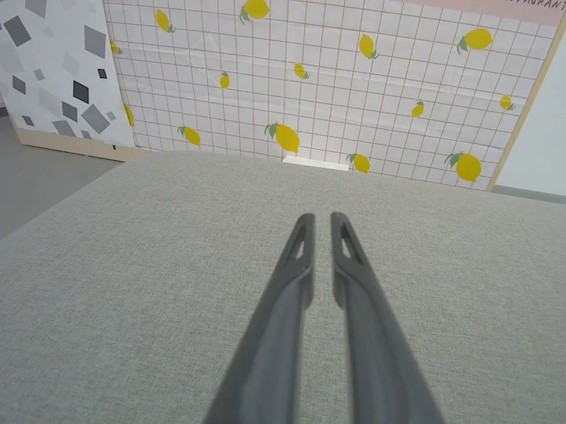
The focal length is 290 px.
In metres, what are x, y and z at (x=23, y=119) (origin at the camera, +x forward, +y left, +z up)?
(1.172, 1.020, 0.365)

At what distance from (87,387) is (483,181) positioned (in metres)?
1.046

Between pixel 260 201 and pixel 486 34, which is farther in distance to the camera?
pixel 486 34

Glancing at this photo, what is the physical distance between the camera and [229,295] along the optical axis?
0.763 feet

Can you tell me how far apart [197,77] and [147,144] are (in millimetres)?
347

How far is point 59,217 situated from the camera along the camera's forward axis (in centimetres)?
33.2

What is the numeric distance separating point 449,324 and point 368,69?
0.760m

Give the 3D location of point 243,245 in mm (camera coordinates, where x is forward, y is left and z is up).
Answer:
(279, 37, -32)

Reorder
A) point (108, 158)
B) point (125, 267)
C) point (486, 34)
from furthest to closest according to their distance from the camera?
1. point (108, 158)
2. point (486, 34)
3. point (125, 267)

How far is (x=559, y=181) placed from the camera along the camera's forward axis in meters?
0.968

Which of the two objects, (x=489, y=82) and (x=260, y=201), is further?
(x=489, y=82)

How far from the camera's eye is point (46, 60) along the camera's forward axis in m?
1.000

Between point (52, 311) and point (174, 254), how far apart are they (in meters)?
0.093

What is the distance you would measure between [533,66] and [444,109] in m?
0.243

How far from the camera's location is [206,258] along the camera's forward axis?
26.6 centimetres

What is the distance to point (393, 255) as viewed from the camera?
10.53 inches

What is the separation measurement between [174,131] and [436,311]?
3.385ft

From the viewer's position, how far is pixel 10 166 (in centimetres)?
114.1

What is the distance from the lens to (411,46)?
720mm

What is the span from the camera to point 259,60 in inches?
32.90

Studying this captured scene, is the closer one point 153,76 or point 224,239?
point 224,239

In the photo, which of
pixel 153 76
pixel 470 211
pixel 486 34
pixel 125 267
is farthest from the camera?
pixel 153 76

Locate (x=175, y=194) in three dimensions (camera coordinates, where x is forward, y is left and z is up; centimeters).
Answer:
(35.8, 12.8, 2.2)
